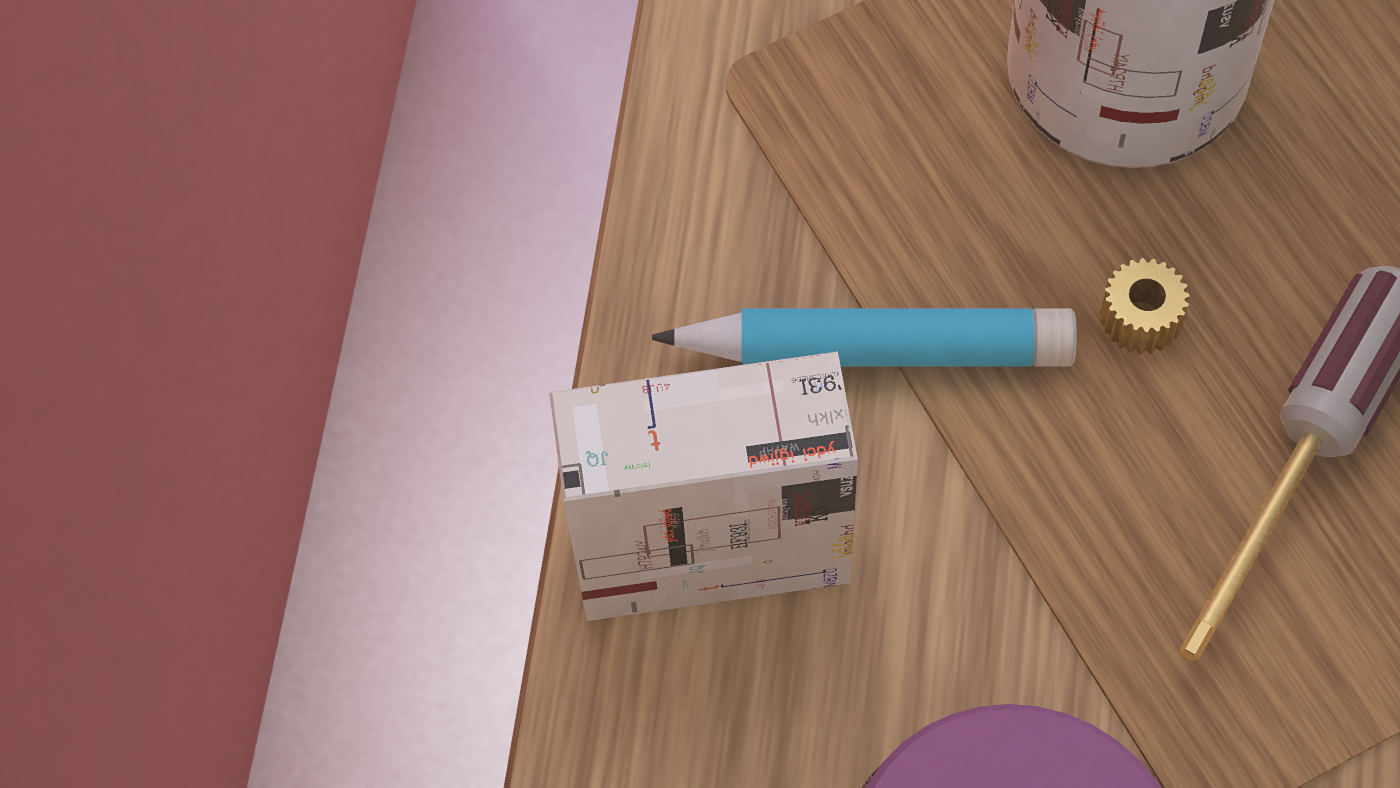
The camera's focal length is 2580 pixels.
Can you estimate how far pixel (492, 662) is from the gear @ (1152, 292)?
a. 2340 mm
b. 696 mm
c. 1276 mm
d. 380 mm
b
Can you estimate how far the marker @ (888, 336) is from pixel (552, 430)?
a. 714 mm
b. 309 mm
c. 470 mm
a
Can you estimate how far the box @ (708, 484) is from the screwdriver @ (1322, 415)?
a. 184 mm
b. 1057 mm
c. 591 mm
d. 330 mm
a
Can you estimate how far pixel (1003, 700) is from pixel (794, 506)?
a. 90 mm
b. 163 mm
a
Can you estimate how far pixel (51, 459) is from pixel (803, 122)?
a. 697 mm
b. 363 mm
b
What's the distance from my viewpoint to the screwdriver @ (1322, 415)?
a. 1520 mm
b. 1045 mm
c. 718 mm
c
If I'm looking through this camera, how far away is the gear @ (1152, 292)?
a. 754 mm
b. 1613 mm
a
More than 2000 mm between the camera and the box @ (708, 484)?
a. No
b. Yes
a
